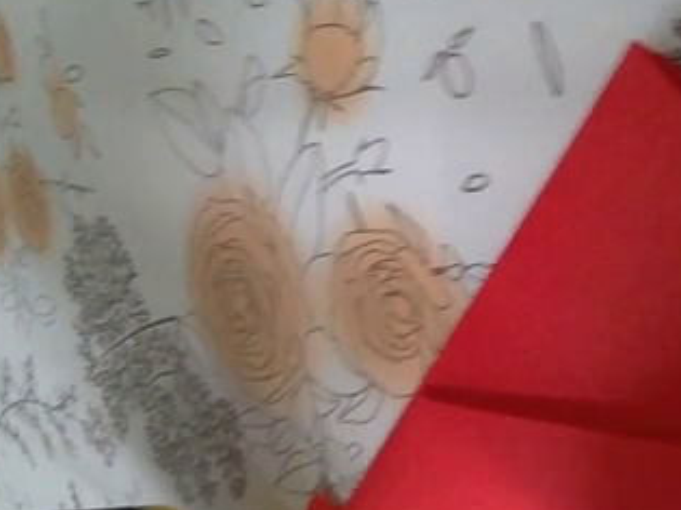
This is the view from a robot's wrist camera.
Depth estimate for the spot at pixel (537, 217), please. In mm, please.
97 mm.

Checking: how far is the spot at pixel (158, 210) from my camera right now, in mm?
Roughly 179 mm.

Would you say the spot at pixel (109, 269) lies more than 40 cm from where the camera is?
No.

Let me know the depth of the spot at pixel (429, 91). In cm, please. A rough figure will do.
It's 11 cm away.

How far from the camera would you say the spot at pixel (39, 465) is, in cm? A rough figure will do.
Looks like 29 cm.

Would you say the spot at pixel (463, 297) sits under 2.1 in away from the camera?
No.

